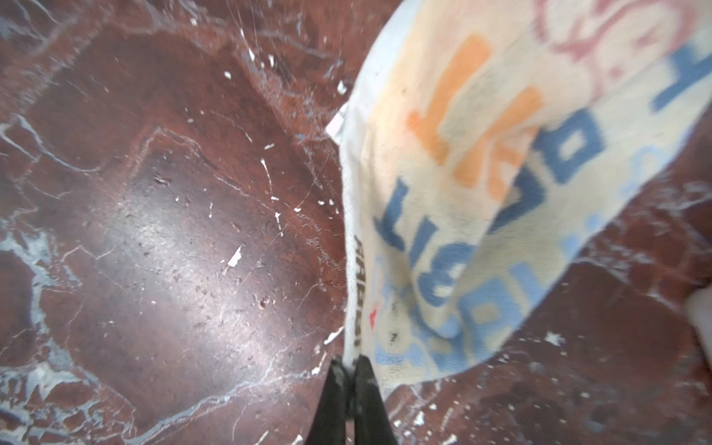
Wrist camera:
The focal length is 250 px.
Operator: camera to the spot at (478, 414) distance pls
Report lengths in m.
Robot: Depth: 0.176m.
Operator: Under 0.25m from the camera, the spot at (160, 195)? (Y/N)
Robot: Y
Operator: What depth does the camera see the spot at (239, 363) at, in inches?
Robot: 5.9in, roughly.
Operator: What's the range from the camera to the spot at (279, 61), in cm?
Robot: Close to 14.5cm.
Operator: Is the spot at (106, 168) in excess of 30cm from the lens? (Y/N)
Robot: N
